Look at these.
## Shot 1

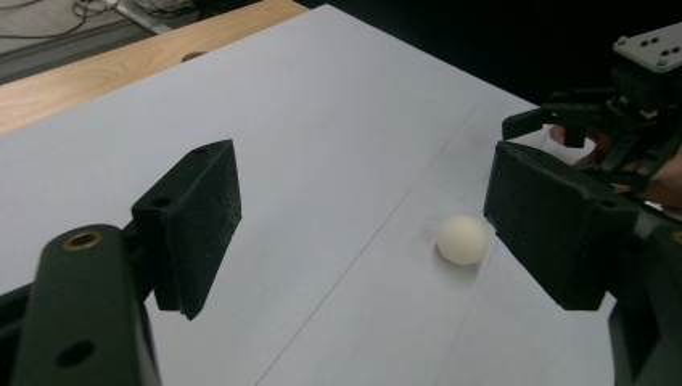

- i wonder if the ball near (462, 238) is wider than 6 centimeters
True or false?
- false
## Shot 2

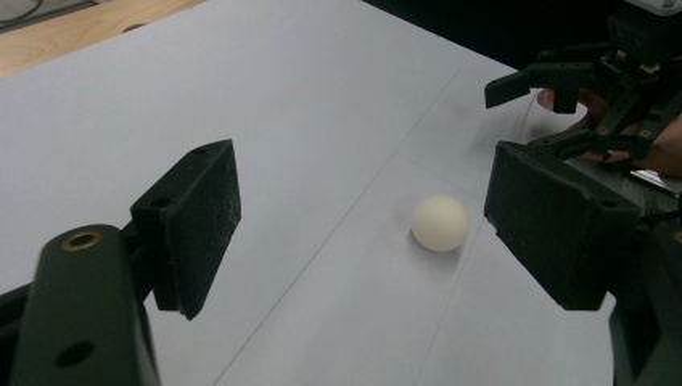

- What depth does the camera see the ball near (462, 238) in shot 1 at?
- About 26.9 centimeters.
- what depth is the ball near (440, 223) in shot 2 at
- Roughly 23.2 centimeters.
